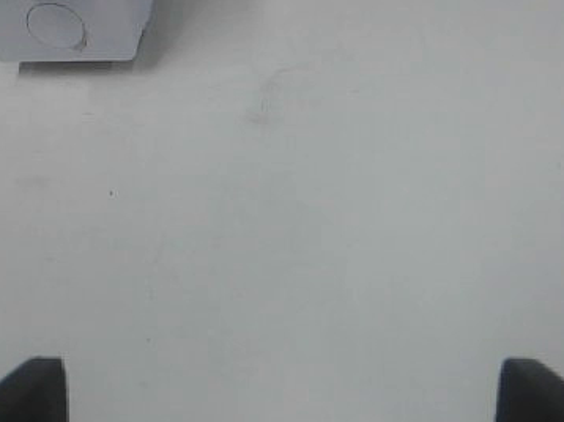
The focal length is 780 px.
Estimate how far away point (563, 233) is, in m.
0.432
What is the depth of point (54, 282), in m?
0.425
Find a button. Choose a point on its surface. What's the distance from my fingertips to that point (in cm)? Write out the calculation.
Where the fingertips would meet: at (285, 411), depth ~ 12.0 cm
Button: at (54, 24), depth ~ 49.5 cm
Ahead = object depth - fingertip depth = 49.5 - 12.0 = 37.5 cm
Right of the fingertips ~ -14.4 cm
Down from the fingertips ~ -14.6 cm
Distance = sqrt(ahead**2 + right**2 + down**2) = sqrt(37.5**2 + (-14.4)**2 + (-14.6)**2) = 42.7 cm
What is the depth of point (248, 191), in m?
0.460
